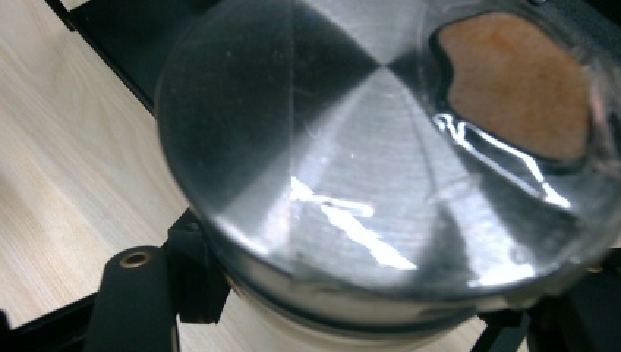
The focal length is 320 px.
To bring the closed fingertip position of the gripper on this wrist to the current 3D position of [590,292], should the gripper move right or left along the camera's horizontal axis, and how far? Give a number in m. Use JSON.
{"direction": "right", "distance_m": 0.044}

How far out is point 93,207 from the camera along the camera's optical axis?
252 millimetres

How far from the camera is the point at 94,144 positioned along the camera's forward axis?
10.43 inches

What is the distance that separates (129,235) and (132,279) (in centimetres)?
21.5

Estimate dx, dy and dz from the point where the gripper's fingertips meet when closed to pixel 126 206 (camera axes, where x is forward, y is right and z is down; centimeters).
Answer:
(14.3, -15.6, 1.8)

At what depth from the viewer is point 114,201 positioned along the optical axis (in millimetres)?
255

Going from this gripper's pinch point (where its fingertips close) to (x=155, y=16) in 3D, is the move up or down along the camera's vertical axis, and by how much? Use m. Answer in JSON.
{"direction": "up", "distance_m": 0.153}

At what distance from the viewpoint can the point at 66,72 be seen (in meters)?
0.278

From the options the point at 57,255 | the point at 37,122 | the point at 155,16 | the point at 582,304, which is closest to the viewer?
the point at 582,304

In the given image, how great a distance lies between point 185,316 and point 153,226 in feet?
0.664

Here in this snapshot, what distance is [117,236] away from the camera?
0.248m

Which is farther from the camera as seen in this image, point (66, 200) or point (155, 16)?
point (155, 16)

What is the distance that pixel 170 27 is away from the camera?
0.947 ft

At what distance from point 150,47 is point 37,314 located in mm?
225

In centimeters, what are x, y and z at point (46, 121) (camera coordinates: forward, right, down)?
(26.5, -22.1, -4.6)

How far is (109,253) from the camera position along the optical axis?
244 mm

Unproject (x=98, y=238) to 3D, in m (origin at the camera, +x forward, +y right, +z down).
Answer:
(0.246, -0.164, 0.048)

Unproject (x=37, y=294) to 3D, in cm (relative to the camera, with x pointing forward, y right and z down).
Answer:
(22.7, -19.6, 8.5)

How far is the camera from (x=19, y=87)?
10.62 inches

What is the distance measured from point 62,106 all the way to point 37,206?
8.6 cm

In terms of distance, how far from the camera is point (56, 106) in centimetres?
26.9

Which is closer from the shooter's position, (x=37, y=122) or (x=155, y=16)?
(x=37, y=122)

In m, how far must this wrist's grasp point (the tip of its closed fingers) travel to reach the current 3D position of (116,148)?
0.232

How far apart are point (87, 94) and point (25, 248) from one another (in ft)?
0.433

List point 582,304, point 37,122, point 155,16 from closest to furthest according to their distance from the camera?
point 582,304 → point 37,122 → point 155,16

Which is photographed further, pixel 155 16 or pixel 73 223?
pixel 155 16

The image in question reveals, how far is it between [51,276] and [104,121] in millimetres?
128
